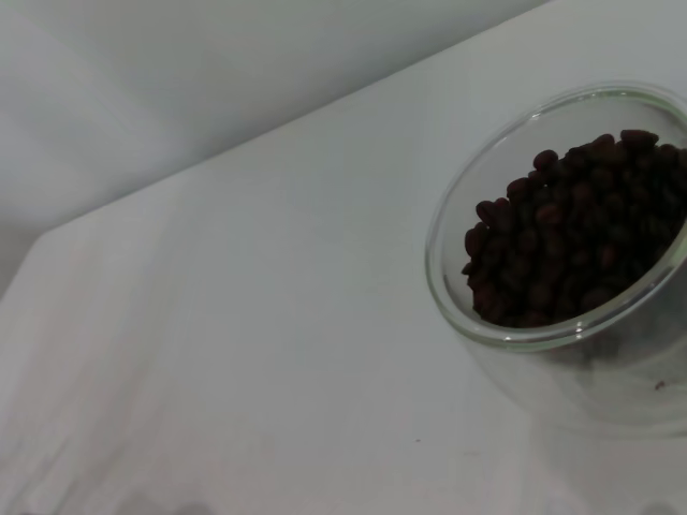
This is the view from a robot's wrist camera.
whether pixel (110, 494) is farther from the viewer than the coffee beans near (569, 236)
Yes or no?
Yes
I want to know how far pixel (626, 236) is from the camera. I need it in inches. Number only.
7.5
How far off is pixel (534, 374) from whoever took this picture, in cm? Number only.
25.1
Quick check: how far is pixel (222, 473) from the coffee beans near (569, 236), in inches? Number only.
9.4
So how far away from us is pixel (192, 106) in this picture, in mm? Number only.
564
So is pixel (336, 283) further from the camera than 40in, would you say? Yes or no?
No
